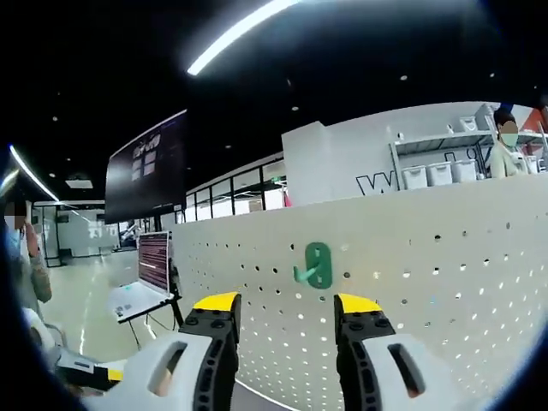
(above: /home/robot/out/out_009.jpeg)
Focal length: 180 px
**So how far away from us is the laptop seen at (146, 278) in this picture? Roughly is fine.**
The laptop seen at (146, 278) sits about 59 centimetres away.

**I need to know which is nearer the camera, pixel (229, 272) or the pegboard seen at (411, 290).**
the pegboard seen at (411, 290)

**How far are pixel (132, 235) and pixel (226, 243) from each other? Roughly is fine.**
They're about 475 centimetres apart.

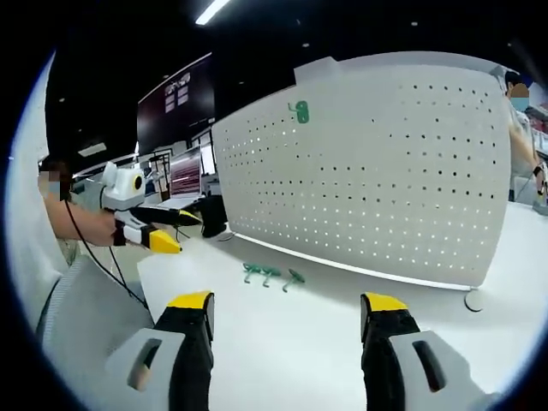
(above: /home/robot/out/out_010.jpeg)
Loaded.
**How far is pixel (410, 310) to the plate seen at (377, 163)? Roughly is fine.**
It's about 24 centimetres.

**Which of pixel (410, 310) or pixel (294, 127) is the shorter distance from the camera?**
Looks like pixel (410, 310).

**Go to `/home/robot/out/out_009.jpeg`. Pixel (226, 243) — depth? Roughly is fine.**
Close to 23 centimetres.

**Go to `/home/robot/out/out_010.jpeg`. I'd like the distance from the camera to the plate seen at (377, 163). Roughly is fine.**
Looks like 25 centimetres.

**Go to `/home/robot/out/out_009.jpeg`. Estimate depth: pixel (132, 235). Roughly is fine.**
It's 325 centimetres away.

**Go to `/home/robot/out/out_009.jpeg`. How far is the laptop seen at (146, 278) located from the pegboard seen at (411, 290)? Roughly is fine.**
Best guess: 89 centimetres.

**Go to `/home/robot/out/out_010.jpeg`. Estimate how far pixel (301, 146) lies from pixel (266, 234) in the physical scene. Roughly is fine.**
I get 26 centimetres.

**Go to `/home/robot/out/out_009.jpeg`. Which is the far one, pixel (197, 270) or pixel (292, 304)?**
I think pixel (197, 270).

